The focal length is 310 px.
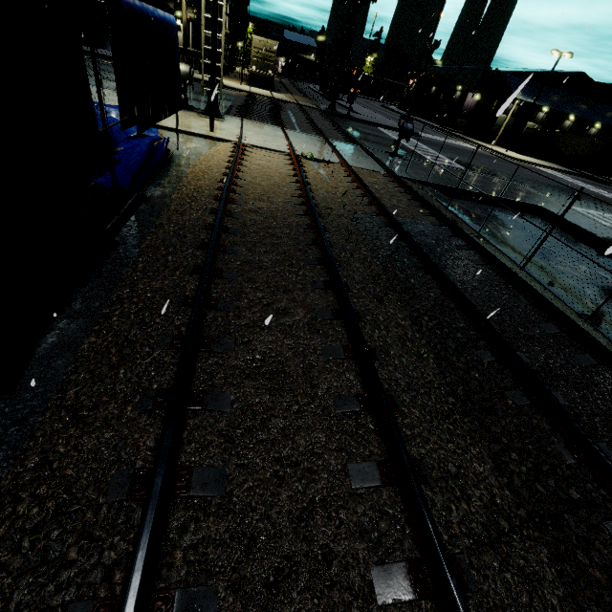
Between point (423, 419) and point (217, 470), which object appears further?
point (423, 419)

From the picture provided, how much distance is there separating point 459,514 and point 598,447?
2026 millimetres

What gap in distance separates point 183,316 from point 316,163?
35.2 ft

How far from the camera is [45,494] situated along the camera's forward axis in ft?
7.41

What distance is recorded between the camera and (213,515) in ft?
7.63

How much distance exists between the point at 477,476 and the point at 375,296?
9.68 feet

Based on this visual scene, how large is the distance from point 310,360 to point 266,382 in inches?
25.8

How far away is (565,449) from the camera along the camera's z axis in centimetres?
351

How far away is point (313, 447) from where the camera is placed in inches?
115

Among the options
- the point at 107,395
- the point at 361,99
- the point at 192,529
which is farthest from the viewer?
the point at 361,99

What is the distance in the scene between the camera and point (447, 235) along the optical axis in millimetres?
8516

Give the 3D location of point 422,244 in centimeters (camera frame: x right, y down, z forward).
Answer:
(290, -154, 763)

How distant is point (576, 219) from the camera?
1444 cm

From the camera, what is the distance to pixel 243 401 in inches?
124

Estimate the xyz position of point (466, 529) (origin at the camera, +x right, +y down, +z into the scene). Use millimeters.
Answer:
(1384, 1930, 2645)

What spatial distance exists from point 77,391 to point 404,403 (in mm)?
3413

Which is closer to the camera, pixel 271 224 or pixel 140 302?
pixel 140 302

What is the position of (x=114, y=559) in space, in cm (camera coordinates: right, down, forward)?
(-126, 167, 201)

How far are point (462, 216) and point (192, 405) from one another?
37.2 ft

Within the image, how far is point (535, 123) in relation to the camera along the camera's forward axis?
150 ft

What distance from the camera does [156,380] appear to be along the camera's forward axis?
3.09 meters

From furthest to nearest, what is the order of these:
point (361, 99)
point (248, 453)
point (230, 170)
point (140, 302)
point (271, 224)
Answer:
point (361, 99)
point (230, 170)
point (271, 224)
point (140, 302)
point (248, 453)
